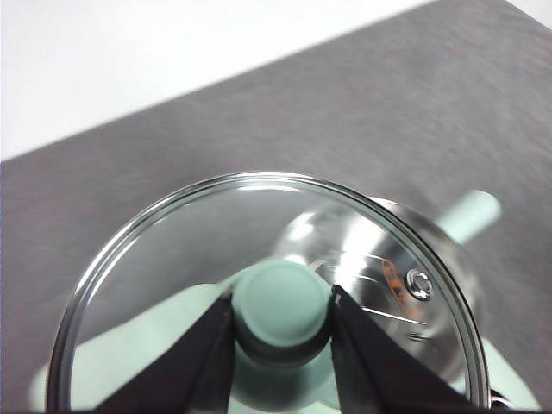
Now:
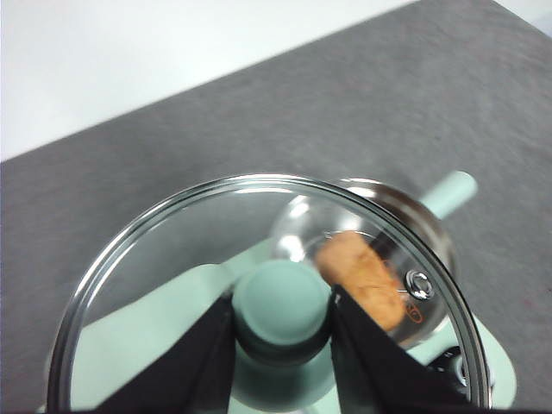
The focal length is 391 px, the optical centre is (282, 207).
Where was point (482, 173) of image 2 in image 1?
[502, 191]
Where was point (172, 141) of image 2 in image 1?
[169, 149]
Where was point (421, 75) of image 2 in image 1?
[435, 82]
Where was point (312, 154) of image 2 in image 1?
[319, 165]
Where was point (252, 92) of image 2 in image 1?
[256, 97]
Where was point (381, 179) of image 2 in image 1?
[394, 197]
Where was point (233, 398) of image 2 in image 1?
moved
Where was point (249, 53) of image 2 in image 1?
[254, 56]
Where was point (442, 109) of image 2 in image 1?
[457, 118]
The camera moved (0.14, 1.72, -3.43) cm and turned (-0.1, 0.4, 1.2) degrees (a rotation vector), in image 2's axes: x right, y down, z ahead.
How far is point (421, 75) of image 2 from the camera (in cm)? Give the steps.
Same point in image 1: (435, 82)
Lens distortion: small
With the camera's turn undone = (435, 82) rotated by (0.1, -0.4, -1.2) degrees = (429, 78)
Parallax in x = 429 - 421 = 8 px, too small to triangulate
Depth by eye ≈ 65.5 cm
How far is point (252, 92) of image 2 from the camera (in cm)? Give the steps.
Same point in image 1: (256, 97)
Lens distortion: small
With the camera's turn undone = (256, 97) rotated by (0.1, -0.4, -1.2) degrees = (251, 97)
Parallax in y = 97 - 92 = 5 px, too small to triangulate
Depth by eye ≈ 61.6 cm
